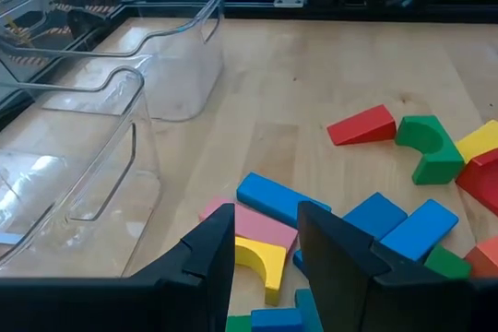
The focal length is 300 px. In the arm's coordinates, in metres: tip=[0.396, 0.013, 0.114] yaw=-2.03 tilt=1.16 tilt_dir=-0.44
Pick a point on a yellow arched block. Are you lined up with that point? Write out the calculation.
Yellow arched block: pixel (258, 254)
Going straight down, the gripper lands at: (262, 311)
Gap right in the picture ≈ 0.000 m
Gap up in the picture ≈ 0.034 m
Picture right, in the arm's axes = (cos(yaw), sin(yaw)) = (cos(-2.03), sin(-2.03)) = (-0.443, -0.896)
Picture up, in the arm's axes = (-sin(yaw), cos(yaw)) = (0.896, -0.443)
Move = gap right × picture right + gap up × picture up = 0.000 × (-0.443, -0.896) + 0.034 × (0.896, -0.443) = (0.030, -0.015) m
Goal = tip + move = (0.396, 0.013) + (0.030, -0.015) = (0.426, -0.002) m
Length of the move = √(0.030² + (-0.015)²) = 0.034 m
Lined up (within 0.02 m)? 0.034 ≥ 0.02, so no
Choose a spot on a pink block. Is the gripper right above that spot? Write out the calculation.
Pink block: pixel (258, 227)
Going straight down, the gripper lands at: (262, 311)
Gap right in the picture ≈ 0.000 m
Gap up in the picture ≈ 0.065 m
Picture right, in the arm's axes = (cos(yaw), sin(yaw)) = (cos(-2.03), sin(-2.03)) = (-0.443, -0.896)
Picture up, in the arm's axes = (-sin(yaw), cos(yaw)) = (0.896, -0.443)
Move = gap right × picture right + gap up × picture up = 0.000 × (-0.443, -0.896) + 0.065 × (0.896, -0.443) = (0.058, -0.029) m
Goal = tip + move = (0.396, 0.013) + (0.058, -0.029) = (0.454, -0.016) m
Length of the move = √(0.058² + (-0.029)²) = 0.065 m
Lined up (within 0.02 m)? 0.065 ≥ 0.02, so no
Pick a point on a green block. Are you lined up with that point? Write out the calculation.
Green block: pixel (422, 135)
Going straight down, the gripper lands at: (262, 311)
Gap right in the picture ≈ 0.156 m
Gap up in the picture ≈ 0.152 m
Picture right, in the arm's axes = (cos(yaw), sin(yaw)) = (cos(-2.03), sin(-2.03)) = (-0.443, -0.896)
Picture up, in the arm's axes = (-sin(yaw), cos(yaw)) = (0.896, -0.443)
Move = gap right × picture right + gap up × picture up = 0.156 × (-0.443, -0.896) + 0.152 × (0.896, -0.443) = (0.067, -0.207) m
Goal = tip + move = (0.396, 0.013) + (0.067, -0.207) = (0.463, -0.194) m
Length of the move = √(0.067² + (-0.207)²) = 0.218 m
Lined up (within 0.02 m)? 0.218 ≥ 0.02, so no
